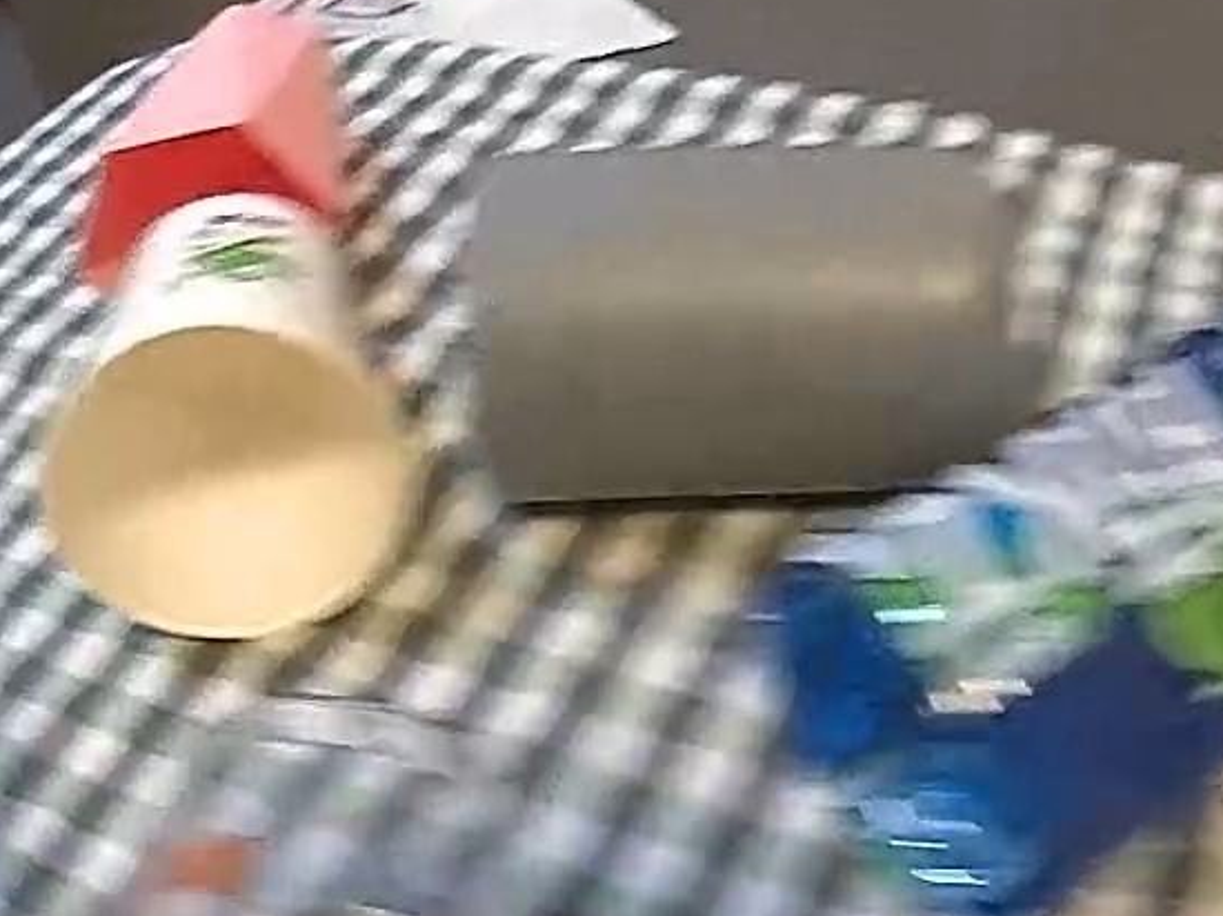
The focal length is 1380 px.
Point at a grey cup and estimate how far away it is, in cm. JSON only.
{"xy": [737, 341], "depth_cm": 23.9}
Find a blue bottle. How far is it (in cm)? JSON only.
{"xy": [1092, 619], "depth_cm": 17.9}
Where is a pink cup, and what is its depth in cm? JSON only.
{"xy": [227, 130], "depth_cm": 28.6}
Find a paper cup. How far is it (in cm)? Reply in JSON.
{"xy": [239, 430], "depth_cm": 24.9}
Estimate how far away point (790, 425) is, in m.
0.249
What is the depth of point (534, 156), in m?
0.251
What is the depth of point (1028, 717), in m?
0.176
